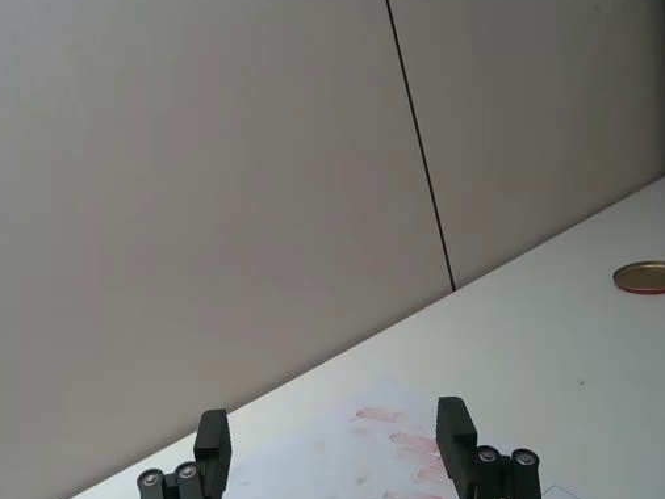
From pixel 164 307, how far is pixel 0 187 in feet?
0.537

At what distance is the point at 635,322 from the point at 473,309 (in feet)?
0.499

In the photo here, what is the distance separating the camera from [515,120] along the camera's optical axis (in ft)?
2.094

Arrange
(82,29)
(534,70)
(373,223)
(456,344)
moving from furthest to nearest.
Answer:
1. (534,70)
2. (373,223)
3. (456,344)
4. (82,29)

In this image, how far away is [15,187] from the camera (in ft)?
1.263

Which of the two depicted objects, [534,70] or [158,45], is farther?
[534,70]

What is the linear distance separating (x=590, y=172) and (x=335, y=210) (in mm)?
403

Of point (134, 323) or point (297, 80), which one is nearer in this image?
point (134, 323)

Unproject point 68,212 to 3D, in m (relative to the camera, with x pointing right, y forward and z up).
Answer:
(-0.213, 0.407, 0.030)

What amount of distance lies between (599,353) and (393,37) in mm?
359

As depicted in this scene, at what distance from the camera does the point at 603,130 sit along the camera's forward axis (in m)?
0.722

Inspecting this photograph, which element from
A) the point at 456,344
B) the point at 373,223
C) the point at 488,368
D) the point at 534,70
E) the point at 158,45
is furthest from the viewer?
the point at 534,70

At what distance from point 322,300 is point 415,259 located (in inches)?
4.91

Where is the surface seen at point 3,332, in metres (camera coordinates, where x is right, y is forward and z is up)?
(-0.261, 0.396, -0.066)

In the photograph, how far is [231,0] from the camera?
44.7 centimetres

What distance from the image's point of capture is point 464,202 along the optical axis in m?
0.618

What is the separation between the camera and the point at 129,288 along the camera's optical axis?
44.1cm

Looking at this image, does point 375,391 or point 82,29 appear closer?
point 82,29

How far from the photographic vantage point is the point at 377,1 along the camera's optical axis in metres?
0.520

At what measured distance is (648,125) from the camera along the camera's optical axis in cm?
77.0

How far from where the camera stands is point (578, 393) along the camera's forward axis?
1.344 ft

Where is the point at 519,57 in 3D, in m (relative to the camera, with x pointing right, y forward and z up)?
(0.223, 0.626, 0.230)

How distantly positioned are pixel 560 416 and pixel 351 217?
0.869 feet
